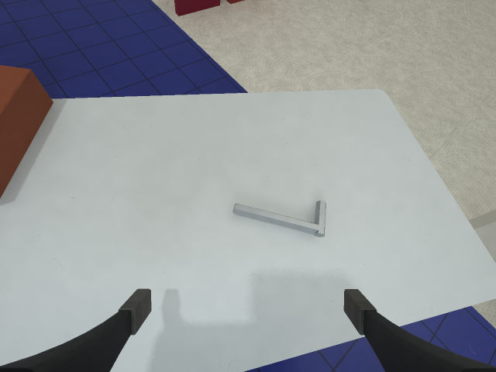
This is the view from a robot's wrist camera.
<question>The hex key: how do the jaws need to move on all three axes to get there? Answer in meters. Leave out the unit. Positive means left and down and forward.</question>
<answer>[-0.032, -0.031, +0.063]</answer>
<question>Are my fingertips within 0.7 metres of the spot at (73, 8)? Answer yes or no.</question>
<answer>Yes</answer>
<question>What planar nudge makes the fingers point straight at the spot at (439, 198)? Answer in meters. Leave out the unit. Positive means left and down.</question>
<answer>[-0.184, -0.044]</answer>
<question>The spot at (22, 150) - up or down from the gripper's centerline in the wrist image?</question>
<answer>up</answer>
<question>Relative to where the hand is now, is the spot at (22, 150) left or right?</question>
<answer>left</answer>
